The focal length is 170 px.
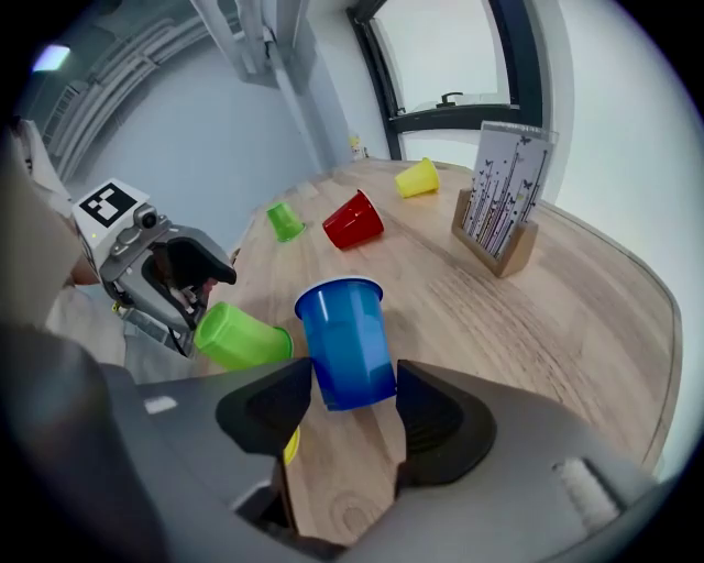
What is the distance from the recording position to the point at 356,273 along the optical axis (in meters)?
0.21

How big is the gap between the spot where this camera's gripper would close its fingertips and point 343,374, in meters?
0.02

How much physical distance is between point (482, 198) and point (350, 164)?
0.92 metres

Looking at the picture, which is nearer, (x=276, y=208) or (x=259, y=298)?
(x=259, y=298)

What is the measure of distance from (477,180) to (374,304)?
0.19 meters

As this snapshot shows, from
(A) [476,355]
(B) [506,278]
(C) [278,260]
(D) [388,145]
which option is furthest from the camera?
(D) [388,145]

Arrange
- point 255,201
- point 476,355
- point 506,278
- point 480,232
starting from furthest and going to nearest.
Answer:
point 255,201, point 480,232, point 506,278, point 476,355

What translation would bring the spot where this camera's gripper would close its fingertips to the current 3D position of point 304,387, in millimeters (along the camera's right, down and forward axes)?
(-21, 7, -28)

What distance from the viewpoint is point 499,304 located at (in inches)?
5.02

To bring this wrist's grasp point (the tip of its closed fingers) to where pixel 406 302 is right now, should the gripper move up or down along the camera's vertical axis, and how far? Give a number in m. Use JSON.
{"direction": "up", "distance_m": 0.028}

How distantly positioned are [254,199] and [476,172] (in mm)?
2244

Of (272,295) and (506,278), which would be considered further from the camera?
(272,295)

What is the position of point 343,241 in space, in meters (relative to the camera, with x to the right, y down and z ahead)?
(-0.017, -0.056, 0.248)

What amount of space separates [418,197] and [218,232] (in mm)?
2293

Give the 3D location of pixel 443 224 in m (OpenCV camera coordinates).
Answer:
(0.136, -0.082, 0.231)

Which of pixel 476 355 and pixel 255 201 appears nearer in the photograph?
pixel 476 355

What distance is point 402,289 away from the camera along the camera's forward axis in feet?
0.57

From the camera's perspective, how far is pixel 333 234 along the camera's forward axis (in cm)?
24.4

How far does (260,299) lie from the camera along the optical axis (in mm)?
241

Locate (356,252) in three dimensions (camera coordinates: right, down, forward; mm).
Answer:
(3, -38, 245)

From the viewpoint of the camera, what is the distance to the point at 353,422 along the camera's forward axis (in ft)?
0.34

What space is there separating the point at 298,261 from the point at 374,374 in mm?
231

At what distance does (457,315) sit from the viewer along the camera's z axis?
137 millimetres

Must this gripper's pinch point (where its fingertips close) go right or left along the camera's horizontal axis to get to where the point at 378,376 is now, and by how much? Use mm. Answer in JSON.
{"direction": "right", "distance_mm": 23}

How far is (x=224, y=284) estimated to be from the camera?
0.32m

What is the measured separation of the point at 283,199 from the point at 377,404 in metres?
0.84

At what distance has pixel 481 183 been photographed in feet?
0.48
